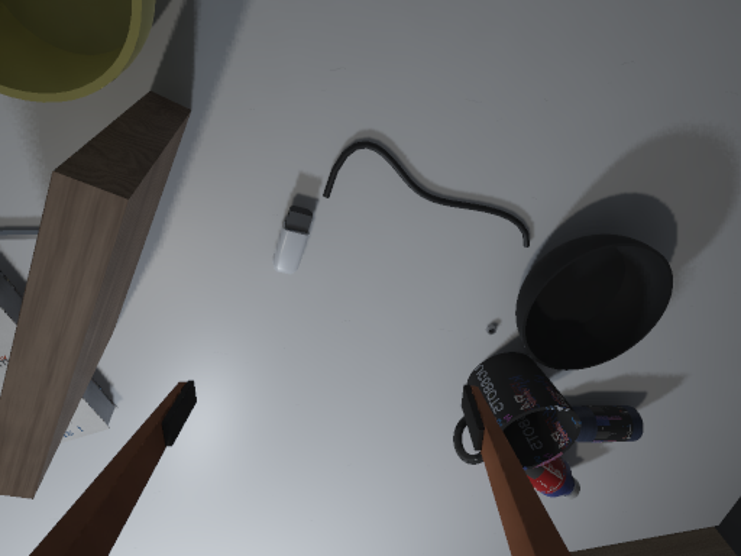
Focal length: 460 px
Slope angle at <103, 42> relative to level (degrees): 0°
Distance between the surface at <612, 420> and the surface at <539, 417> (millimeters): 110 mm
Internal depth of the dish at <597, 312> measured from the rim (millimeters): 43 mm
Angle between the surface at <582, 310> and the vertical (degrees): 90°
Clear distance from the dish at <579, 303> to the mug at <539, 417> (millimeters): 17 mm
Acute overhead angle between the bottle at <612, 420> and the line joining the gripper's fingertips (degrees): 9°
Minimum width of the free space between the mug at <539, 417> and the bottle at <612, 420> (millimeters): 42 mm
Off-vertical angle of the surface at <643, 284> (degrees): 25°
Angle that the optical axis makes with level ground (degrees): 56°
